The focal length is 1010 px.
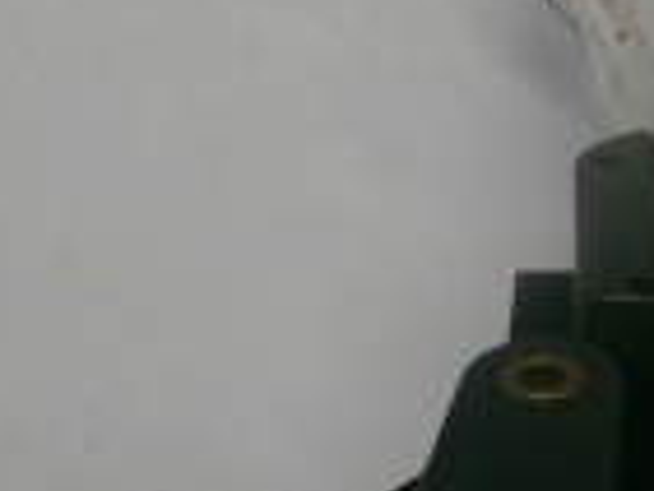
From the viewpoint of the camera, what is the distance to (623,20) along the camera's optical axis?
109 mm

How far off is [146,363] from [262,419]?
0.02 m

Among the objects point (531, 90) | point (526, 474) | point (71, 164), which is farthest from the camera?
point (71, 164)

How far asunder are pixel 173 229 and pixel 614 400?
0.10 m

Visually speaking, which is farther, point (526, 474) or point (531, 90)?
point (531, 90)

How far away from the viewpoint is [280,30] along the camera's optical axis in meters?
0.17

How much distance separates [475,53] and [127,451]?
75 millimetres

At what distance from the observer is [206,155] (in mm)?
166

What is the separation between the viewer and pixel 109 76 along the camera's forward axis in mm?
181

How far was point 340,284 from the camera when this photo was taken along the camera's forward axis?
0.15 metres

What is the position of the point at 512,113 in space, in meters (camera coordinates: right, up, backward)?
(0.027, 0.019, -0.146)

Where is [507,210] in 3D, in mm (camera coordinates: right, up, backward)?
(25, 5, -140)

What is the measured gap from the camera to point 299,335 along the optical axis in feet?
0.48

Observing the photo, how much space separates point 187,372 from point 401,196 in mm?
38

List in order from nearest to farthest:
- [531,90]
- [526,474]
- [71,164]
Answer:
[526,474] → [531,90] → [71,164]

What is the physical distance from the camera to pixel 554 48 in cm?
14.8

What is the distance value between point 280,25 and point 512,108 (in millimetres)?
45

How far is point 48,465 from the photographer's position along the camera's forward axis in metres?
0.15

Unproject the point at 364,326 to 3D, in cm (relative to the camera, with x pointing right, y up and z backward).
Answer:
(0.6, -1.1, -14.2)

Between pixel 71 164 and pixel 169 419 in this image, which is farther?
pixel 71 164

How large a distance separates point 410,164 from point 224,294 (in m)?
0.03

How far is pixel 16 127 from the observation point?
0.604 feet
